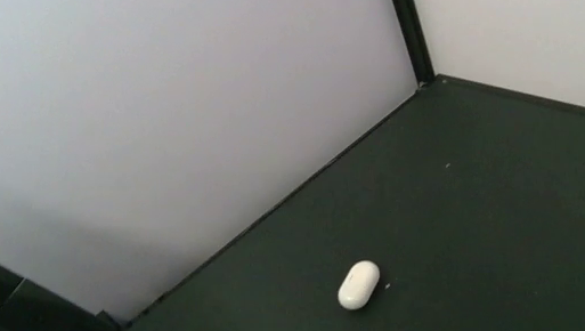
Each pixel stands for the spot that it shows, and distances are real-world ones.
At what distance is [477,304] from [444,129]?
1.135 feet

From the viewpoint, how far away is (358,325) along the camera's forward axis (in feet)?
1.887

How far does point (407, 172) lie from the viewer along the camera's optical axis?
0.749m

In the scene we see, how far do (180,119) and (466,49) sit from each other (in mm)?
495

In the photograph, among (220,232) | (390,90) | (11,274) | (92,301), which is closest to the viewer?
(11,274)

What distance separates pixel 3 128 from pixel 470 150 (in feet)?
2.055

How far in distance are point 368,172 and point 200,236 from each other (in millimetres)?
295

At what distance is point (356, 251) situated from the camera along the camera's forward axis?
67.1 centimetres

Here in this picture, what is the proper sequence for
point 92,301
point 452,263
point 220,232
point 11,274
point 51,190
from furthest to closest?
point 220,232, point 92,301, point 51,190, point 452,263, point 11,274

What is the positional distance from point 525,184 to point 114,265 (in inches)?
23.82

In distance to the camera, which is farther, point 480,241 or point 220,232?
point 220,232

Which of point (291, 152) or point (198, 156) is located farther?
point (291, 152)

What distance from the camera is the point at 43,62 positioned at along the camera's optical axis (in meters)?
0.648

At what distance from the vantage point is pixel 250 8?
2.502 feet

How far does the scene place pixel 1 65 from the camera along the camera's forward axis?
2.062 feet

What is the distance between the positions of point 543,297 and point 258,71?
0.527 metres

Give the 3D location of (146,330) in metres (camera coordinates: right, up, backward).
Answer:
(-0.205, -0.236, -0.729)

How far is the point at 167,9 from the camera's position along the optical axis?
2.306 feet

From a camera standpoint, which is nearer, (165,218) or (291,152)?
(165,218)

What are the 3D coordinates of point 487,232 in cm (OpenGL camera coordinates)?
(24.7, -8.4, -59.7)

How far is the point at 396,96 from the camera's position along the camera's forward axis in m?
0.968

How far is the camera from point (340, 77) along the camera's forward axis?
2.902ft

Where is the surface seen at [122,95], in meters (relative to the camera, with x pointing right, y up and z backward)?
(-0.228, 0.095, -0.707)
